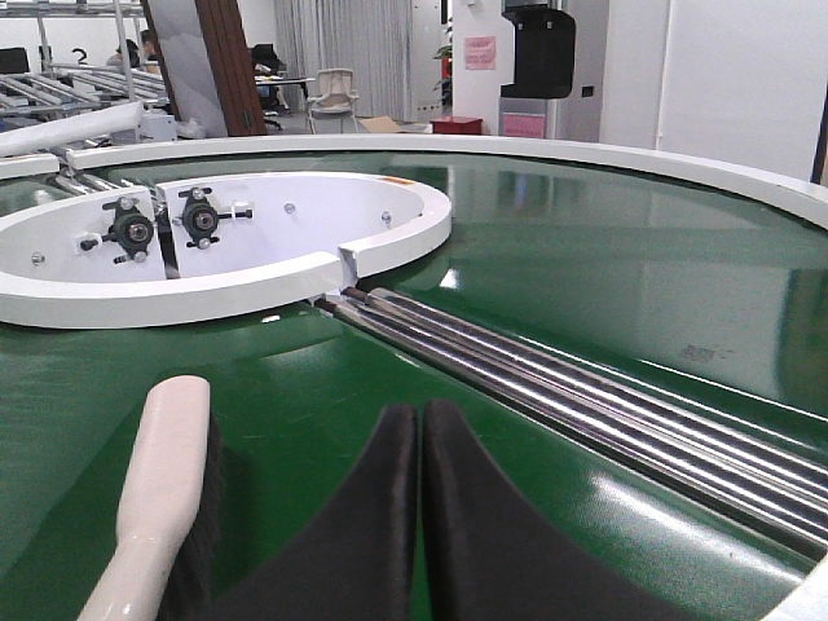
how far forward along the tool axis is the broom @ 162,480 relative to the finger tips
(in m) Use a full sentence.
Along where the gripper points, the separation between its tips and the broom @ 162,480 is 0.157 metres.
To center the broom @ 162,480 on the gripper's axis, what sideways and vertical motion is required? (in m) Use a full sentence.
To line the gripper up with the broom @ 162,480 in its own frame, it should move 0.120 metres to the left and 0.127 metres down.
